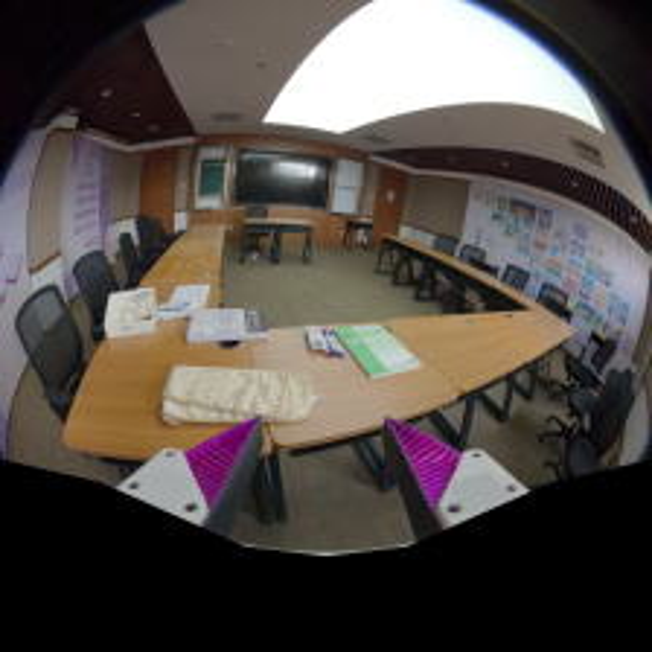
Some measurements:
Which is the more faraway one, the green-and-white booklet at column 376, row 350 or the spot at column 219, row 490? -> The green-and-white booklet at column 376, row 350.
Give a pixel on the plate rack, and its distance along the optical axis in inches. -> Not found.
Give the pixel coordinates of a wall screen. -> column 283, row 176
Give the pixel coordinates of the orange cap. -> Not in the image.
